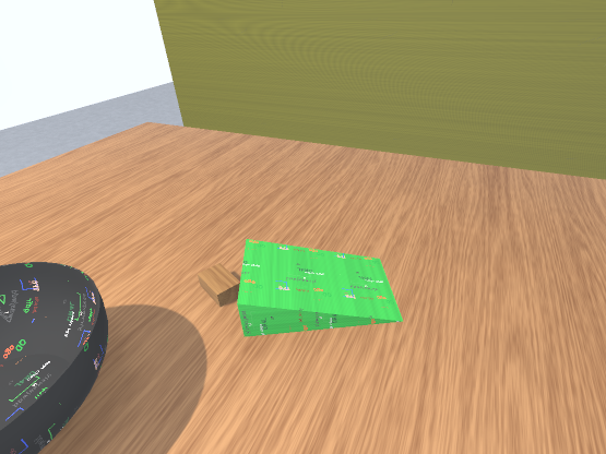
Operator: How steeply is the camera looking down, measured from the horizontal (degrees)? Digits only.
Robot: 33
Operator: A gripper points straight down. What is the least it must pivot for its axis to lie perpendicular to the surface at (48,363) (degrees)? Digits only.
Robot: 0
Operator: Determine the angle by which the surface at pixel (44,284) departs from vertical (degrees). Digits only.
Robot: 13
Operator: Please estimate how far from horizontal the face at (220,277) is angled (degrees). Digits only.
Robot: 0
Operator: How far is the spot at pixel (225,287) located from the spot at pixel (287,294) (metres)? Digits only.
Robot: 0.068
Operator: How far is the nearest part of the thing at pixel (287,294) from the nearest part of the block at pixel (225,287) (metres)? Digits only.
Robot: 0.006
